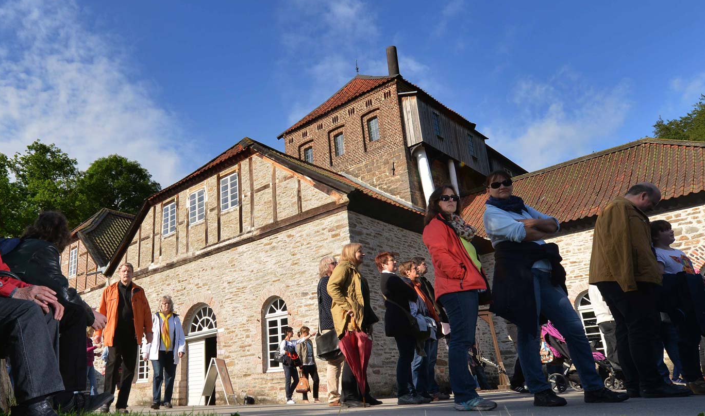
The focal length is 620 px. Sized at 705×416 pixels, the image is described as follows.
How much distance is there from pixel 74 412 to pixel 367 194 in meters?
12.9

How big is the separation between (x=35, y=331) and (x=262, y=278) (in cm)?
1399

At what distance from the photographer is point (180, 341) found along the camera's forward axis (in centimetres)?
1087

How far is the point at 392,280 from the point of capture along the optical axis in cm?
718

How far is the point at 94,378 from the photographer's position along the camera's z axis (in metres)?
11.1

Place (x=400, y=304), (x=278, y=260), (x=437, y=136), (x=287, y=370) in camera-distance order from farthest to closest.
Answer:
1. (x=437, y=136)
2. (x=278, y=260)
3. (x=287, y=370)
4. (x=400, y=304)

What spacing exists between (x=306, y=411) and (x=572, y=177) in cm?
1696

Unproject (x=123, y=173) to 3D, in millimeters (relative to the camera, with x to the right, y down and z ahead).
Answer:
(-13561, -2025, 34732)

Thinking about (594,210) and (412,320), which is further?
(594,210)

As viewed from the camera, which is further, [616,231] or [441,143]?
[441,143]

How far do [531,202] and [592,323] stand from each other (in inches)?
177

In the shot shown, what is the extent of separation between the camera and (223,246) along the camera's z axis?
1837 centimetres

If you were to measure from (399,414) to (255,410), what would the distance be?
3.54 metres

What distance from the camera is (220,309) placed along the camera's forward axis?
17936 mm

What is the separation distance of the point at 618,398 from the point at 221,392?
15235 mm

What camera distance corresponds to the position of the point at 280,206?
17642mm

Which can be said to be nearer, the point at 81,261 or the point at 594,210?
the point at 594,210

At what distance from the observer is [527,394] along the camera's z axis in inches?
321

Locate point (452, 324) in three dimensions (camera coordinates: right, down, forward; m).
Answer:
(0.80, 0.96, 5.30)

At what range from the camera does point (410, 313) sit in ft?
23.9

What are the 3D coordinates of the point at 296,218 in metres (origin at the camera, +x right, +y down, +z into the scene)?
(-1.63, 0.30, 16.98)

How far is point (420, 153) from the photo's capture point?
76.8ft

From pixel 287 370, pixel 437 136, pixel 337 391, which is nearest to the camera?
pixel 337 391
